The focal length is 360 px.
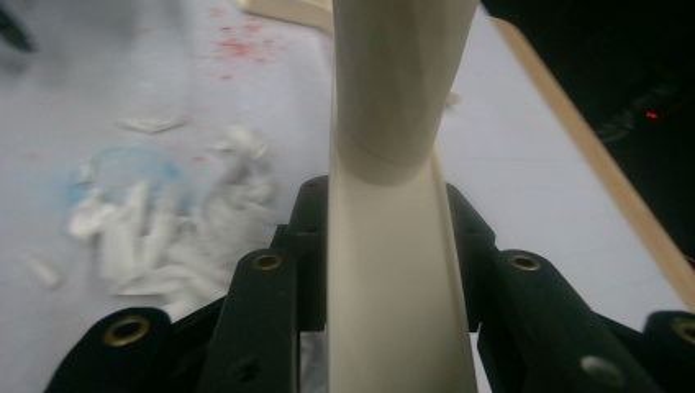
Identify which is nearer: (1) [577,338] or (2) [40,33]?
(1) [577,338]

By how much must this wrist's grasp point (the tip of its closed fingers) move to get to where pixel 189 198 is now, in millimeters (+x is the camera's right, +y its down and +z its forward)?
(-88, -5, 65)

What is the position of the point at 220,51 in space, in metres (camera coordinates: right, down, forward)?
(-0.086, -0.098, 0.240)

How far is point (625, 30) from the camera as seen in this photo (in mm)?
1238

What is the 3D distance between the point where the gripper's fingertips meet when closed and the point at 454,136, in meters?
0.202

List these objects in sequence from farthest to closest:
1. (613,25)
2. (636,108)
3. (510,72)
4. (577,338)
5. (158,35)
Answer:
(636,108) → (613,25) → (510,72) → (158,35) → (577,338)

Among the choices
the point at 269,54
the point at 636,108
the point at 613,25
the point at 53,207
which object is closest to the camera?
the point at 53,207

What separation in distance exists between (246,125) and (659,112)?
188.3 centimetres

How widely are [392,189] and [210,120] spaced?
155 millimetres

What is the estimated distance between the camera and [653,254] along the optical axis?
314mm

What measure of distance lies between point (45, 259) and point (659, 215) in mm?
1849

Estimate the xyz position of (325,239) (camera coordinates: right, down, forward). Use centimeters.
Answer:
(-0.5, 1.0, 8.2)

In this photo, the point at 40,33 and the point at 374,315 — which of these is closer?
the point at 374,315

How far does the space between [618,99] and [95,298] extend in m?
1.851

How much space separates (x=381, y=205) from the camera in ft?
0.282

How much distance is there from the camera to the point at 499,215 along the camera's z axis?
0.260m

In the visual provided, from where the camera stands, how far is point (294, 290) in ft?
0.211

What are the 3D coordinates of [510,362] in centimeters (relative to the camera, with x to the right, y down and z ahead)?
(2.9, 3.0, 6.3)

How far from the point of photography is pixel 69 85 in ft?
0.609

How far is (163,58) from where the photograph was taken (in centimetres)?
21.9

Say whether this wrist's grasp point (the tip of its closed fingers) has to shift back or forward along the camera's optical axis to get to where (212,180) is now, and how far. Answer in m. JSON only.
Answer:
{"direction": "forward", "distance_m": 0.075}

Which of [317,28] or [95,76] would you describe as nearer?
[95,76]

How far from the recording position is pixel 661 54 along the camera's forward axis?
4.256 feet

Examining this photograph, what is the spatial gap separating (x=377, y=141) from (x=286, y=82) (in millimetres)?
181

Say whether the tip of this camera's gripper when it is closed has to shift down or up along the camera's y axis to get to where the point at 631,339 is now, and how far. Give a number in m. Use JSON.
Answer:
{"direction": "down", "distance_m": 0.018}

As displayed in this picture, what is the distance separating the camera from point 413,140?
0.086m

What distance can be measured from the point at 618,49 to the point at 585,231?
55.29 inches
